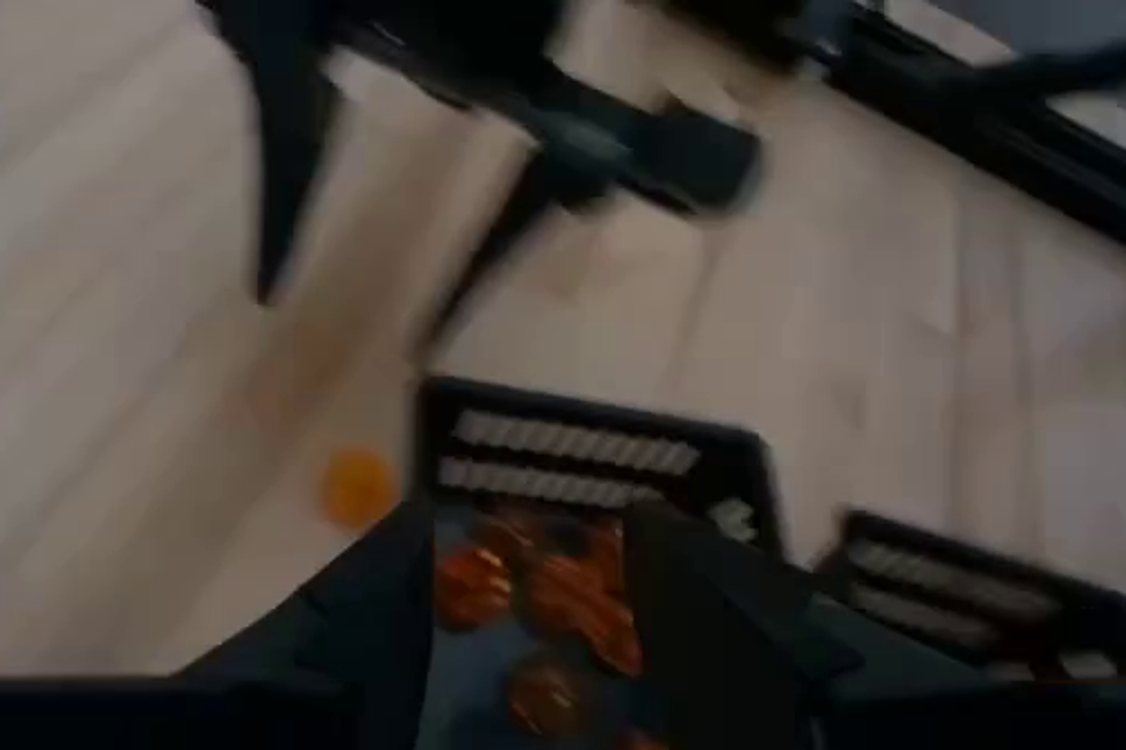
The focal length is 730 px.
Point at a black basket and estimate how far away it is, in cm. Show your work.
Position in the image: (578, 457)
Edges: (416, 434), (772, 493)
Apparent size = sqrt((772 - 416)**2 + (493 - 434)**2) = 361 px
Real size ~ 11.0 cm
Distance = focal length * real size / apparent size = 730 * 11.0 / 361 = 22.2 cm
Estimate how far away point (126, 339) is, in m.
0.241
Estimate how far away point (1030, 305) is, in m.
0.400
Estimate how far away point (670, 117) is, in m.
0.197
